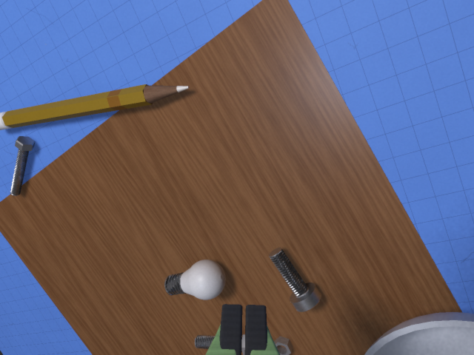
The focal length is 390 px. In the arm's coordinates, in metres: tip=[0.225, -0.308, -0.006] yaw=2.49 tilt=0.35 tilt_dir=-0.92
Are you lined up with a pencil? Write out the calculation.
Pencil: pixel (87, 105)
Spot straight below the gripper: (310, 186)
Error right in the image ≈ -0.116 m
Error up in the image ≈ 0.031 m
Image right, in the arm's axes = (cos(yaw), sin(yaw)) = (cos(2.49), sin(2.49)) = (-0.795, 0.606)
Image up, in the arm's axes = (-sin(yaw), cos(yaw)) = (-0.606, -0.795)
Move = error right · image right + error up · image up = -0.116 · (-0.795, 0.606) + 0.031 · (-0.606, -0.795) = (0.073, -0.095) m
Goal = tip + move = (0.225, -0.308) + (0.073, -0.095) = (0.298, -0.403) m
Length of the move = √(0.073² + (-0.095)²) = 0.120 m
Lined up (within 0.02 m)? 0.120 ≥ 0.02, so no
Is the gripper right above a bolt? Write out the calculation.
Bolt: pixel (301, 289)
Spot straight below the gripper: (310, 186)
Error right in the image ≈ 0.002 m
Error up in the image ≈ -0.052 m
Image right, in the arm's axes = (cos(yaw), sin(yaw)) = (cos(2.49), sin(2.49)) = (-0.795, 0.606)
Image up, in the arm's axes = (-sin(yaw), cos(yaw)) = (-0.606, -0.795)
Move = error right · image right + error up · image up = 0.002 · (-0.795, 0.606) + (-0.052) · (-0.606, -0.795) = (0.030, 0.043) m
Goal = tip + move = (0.225, -0.308) + (0.030, 0.043) = (0.255, -0.265) m
Length of the move = √(0.030² + 0.043²) = 0.052 m
Lined up (within 0.02 m)? 0.052 ≥ 0.02, so no
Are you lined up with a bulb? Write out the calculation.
Bulb: pixel (198, 280)
Spot straight below the gripper: (310, 186)
Error right in the image ≈ -0.051 m
Error up in the image ≈ -0.055 m
Image right, in the arm's axes = (cos(yaw), sin(yaw)) = (cos(2.49), sin(2.49)) = (-0.795, 0.606)
Image up, in the arm's axes = (-sin(yaw), cos(yaw)) = (-0.606, -0.795)
Move = error right · image right + error up · image up = -0.051 · (-0.795, 0.606) + (-0.055) · (-0.606, -0.795) = (0.074, 0.013) m
Goal = tip + move = (0.225, -0.308) + (0.074, 0.013) = (0.299, -0.295) m
Length of the move = √(0.074² + 0.013²) = 0.075 m
Lined up (within 0.02 m)? 0.075 ≥ 0.02, so no
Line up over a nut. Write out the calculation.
Nut: pixel (285, 344)
Spot straight below the gripper: (310, 186)
Error right in the image ≈ -0.005 m
Error up in the image ≈ -0.097 m
Image right, in the arm's axes = (cos(yaw), sin(yaw)) = (cos(2.49), sin(2.49)) = (-0.795, 0.606)
Image up, in the arm's axes = (-sin(yaw), cos(yaw)) = (-0.606, -0.795)
Move = error right · image right + error up · image up = -0.005 · (-0.795, 0.606) + (-0.097) · (-0.606, -0.795) = (0.063, 0.074) m
Goal = tip + move = (0.225, -0.308) + (0.063, 0.074) = (0.288, -0.234) m
Length of the move = √(0.063² + 0.074²) = 0.097 m
Lined up already (within 0.02 m)? 0.097 ≥ 0.02, so no
